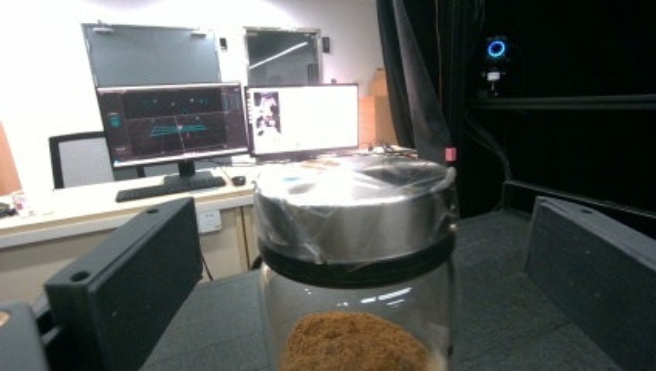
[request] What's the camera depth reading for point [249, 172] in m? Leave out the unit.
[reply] 1.65
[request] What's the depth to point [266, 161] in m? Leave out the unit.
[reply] 1.81
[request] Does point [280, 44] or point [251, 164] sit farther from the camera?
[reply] point [280, 44]
